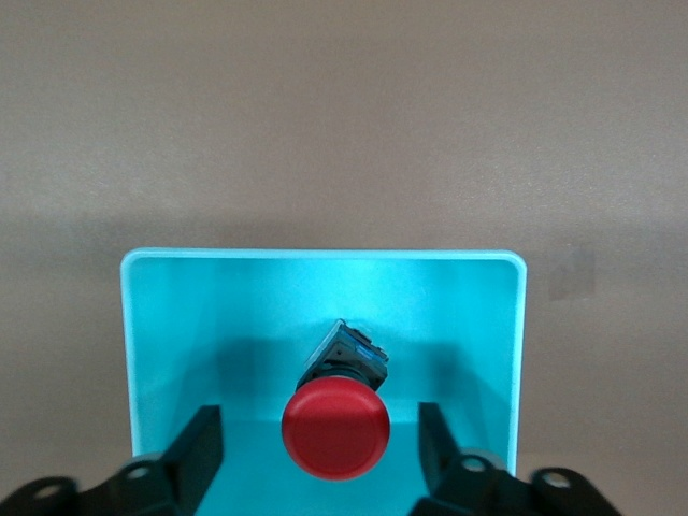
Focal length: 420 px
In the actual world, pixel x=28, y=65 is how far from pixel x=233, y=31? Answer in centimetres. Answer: 10.7
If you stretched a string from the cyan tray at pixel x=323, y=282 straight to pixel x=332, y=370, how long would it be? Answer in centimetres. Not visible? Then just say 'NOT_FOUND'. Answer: 6.4
